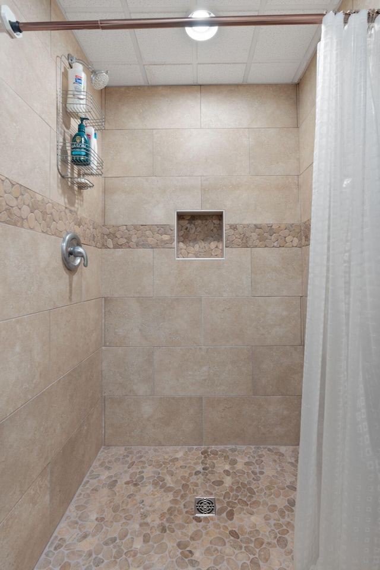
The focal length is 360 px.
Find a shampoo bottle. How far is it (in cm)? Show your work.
Location: (76, 90)
Opposite edges: (76, 62), (78, 116)
Size in pixels = √((78 - 76)² + (116 - 62)²) = 54 px
Physical size ≈ 21.7 cm
Depth = focal length × physical size / size in pixels = 360 × 21.7 / 54 = 144.7 cm
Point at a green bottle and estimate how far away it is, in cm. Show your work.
Location: (81, 145)
Opposite edges: (79, 164), (81, 117)
Size in pixels = √((81 - 79)² + (164 - 117)²) = 47 px
Physical size ≈ 18.9 cm
Depth = focal length × physical size / size in pixels = 360 × 18.9 / 47 = 144.8 cm
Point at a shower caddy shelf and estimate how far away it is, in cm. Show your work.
Location: (67, 135)
Opposite edges: (65, 56), (79, 189)
Size in pixels = √((79 - 65)² + (189 - 56)²) = 134 px
Physical size ≈ 56.0 cm
Depth = focal length × physical size / size in pixels = 360 × 56.0 / 134 = 150.4 cm
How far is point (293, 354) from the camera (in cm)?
192.8
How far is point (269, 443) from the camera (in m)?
1.93
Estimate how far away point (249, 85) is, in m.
1.94
